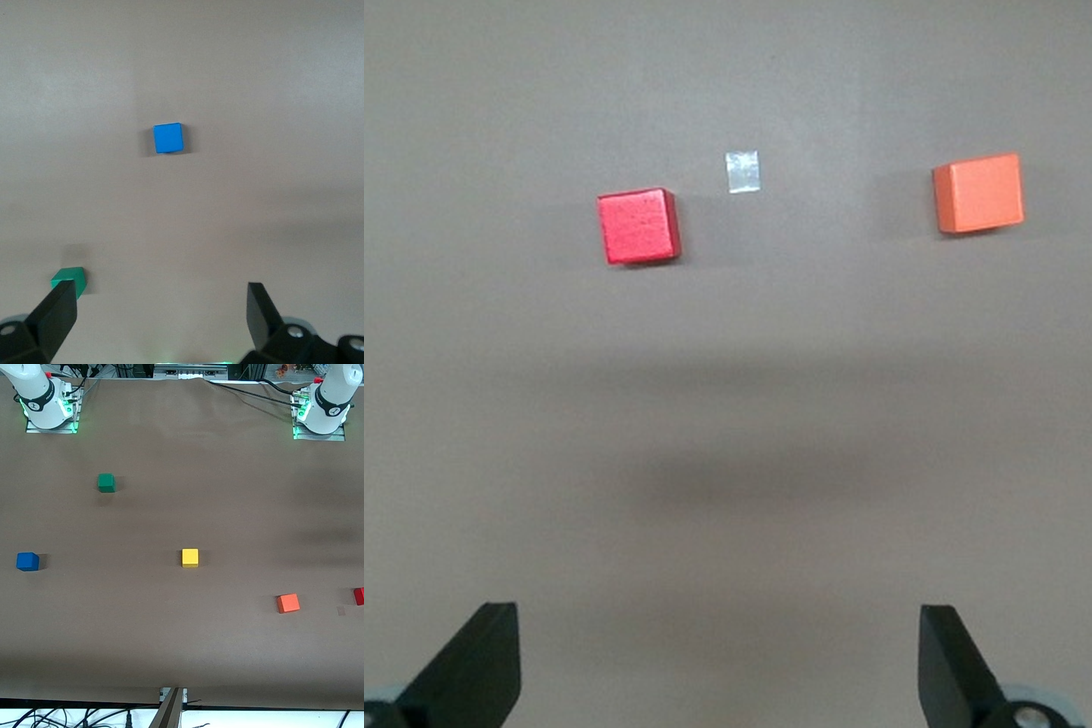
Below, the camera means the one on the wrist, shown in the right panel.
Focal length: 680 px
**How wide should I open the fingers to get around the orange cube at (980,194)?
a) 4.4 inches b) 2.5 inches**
b)

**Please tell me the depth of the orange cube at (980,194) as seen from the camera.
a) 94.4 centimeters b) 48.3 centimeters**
b)

